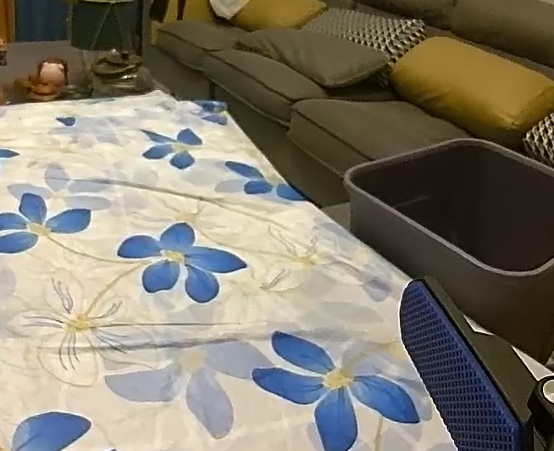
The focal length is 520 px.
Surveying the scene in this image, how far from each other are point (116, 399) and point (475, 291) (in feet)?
0.90

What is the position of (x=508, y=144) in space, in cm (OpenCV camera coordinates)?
(79.9, -24.6, 162.5)

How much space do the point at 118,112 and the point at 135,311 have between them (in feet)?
1.34

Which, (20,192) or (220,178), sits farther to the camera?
(220,178)

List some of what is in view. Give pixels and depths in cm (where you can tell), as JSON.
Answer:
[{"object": "dark grey trash bin", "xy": [484, 222], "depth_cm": 61.8}, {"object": "flower-print cloth", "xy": [36, 252], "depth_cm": 38.7}, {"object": "glass coffee table", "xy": [9, 79]}]

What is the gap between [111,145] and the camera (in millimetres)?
585

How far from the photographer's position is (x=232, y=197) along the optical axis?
52.7 centimetres

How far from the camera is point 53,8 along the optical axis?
2.92 meters

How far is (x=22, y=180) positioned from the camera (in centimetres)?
47.6

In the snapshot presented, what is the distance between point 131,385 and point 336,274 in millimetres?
205

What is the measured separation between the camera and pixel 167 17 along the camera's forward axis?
2686 millimetres

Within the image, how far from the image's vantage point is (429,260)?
422 mm

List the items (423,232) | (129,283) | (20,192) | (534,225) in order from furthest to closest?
(534,225), (20,192), (423,232), (129,283)

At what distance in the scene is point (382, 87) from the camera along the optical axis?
202.5 cm

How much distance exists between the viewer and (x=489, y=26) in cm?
188.6

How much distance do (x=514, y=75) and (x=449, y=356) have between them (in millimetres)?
1861

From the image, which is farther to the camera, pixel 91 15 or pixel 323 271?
pixel 91 15

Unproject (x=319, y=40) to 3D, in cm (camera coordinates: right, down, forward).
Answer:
(19.9, -79.0, 213.0)
